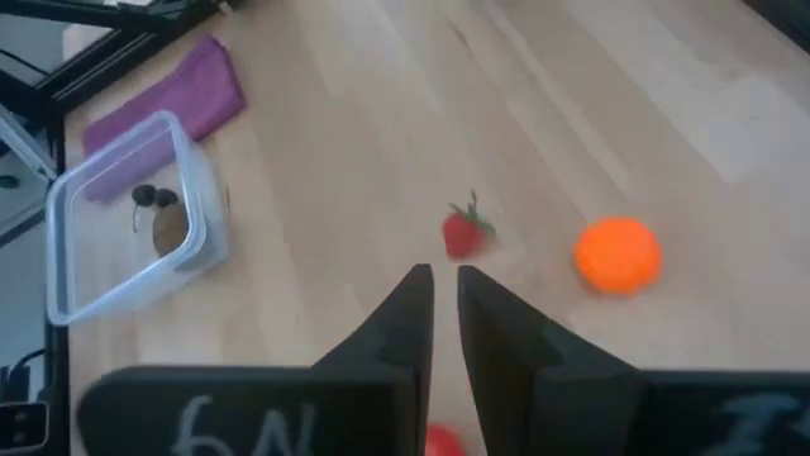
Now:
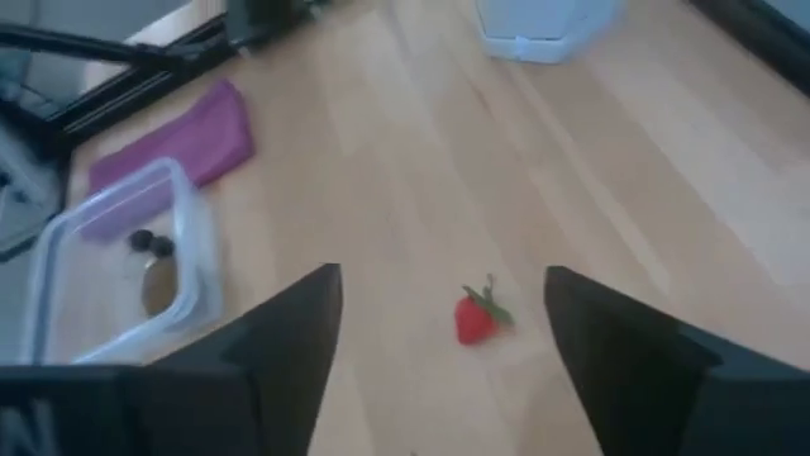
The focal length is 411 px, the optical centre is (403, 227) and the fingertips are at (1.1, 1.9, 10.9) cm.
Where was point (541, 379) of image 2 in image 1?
[523, 280]
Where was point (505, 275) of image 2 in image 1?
[489, 197]
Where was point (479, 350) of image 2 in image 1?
[467, 260]
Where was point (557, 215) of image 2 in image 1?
[533, 140]
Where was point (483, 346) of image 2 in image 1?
[470, 258]
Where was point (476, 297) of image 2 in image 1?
[461, 213]
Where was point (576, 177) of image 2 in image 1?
[549, 103]
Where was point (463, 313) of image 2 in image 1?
[451, 227]
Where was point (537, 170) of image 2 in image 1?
[514, 99]
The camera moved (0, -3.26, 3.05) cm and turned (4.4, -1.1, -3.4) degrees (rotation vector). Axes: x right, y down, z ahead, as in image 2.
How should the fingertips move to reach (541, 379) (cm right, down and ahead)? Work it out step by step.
In image 1: (523, 280)
Lens distortion: small
With the camera's turn undone = (523, 280) rotated by (-4.4, 1.1, 3.4) degrees = (529, 320)
Shift in y = 320 - 379 = -59 px
Pixels from centre = 320 - 227 = 93 px
Depth = (focal length × move down - pixels from centre × move ahead) / shift = (411 × (-3.26) - 93 × 3.05) / (-59) = (-1339.86 - 283.65) / (-59) = -1623.51 / (-59) = 27.5 cm
Right of the camera = (x - centre x) × depth / focal length = (541 - 403) × 27.5 / 411 = 9.2 cm
Down from the camera = (y - centre y) × depth / focal length = (379 - 227) × 27.5 / 411 = 10.2 cm
Offset = (right, down, depth) - fingertips = (9.2, 10.2, 27.5) - (1.1, 1.9, 10.9) = (8.1, 8.3, 16.6) cm
If I closed now, would that point be between the fingertips? no
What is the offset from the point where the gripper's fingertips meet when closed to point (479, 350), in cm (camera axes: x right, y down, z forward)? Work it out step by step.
In image 1: (467, 260)
Lens distortion: small
With the camera's turn undone = (467, 260) rotated by (-4.4, 1.1, 3.4) degrees = (473, 296)
Shift in y = 296 - 350 = -54 px
Pixels from centre = 296 - 227 = 69 px
Depth = (focal length × move down - pixels from centre × move ahead) / shift = (411 × (-3.26) - 69 × 3.05) / (-54) = (-1339.86 - 210.45) / (-54) = -1550.31 / (-54) = 28.7 cm
Right of the camera = (x - centre x) × depth / focal length = (479 - 403) × 28.7 / 411 = 5.3 cm
Down from the camera = (y - centre y) × depth / focal length = (350 - 227) × 28.7 / 411 = 8.6 cm
Offset = (right, down, depth) - fingertips = (5.3, 8.6, 28.7) - (1.1, 1.9, 10.9) = (4.2, 6.7, 17.8) cm
If I closed now, would that point be between the fingertips? no
